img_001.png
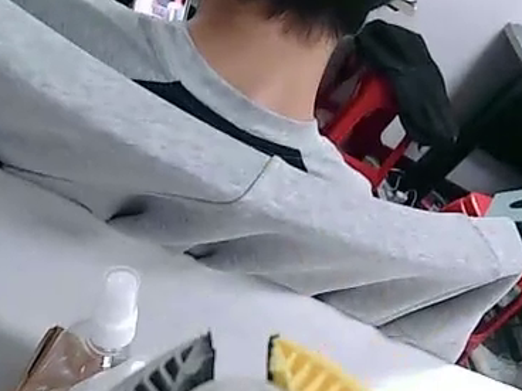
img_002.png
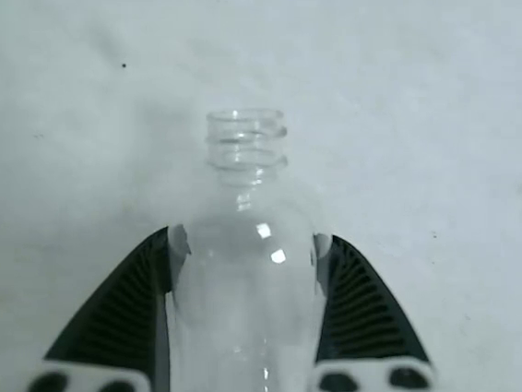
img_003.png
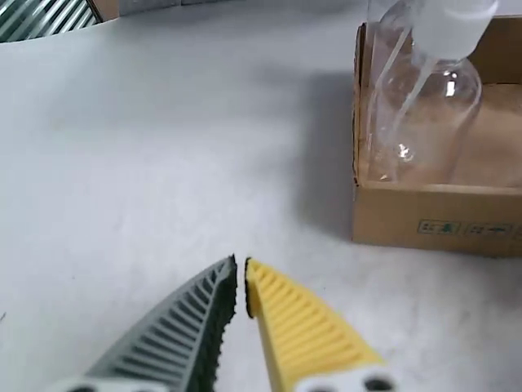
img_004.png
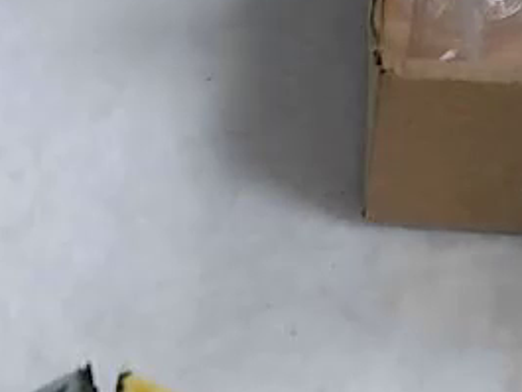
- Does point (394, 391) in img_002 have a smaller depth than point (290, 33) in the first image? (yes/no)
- Yes.
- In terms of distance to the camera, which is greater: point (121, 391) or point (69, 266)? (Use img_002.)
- Point (69, 266).
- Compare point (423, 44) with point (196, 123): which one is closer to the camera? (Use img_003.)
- Point (423, 44).
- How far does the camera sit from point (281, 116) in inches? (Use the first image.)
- Approx. 20.0 inches.
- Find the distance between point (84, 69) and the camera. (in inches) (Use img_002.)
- Approx. 5.6 inches.
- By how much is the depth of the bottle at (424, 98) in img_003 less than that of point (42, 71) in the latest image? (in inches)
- 3.3 inches.
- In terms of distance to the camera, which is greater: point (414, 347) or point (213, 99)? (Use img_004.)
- Point (213, 99).
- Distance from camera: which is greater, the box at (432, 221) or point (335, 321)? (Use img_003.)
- The box at (432, 221).
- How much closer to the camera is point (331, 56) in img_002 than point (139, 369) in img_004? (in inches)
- 1.5 inches.
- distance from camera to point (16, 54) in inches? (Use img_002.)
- Approx. 5.5 inches.
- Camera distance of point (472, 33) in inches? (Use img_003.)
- Approx. 5.2 inches.
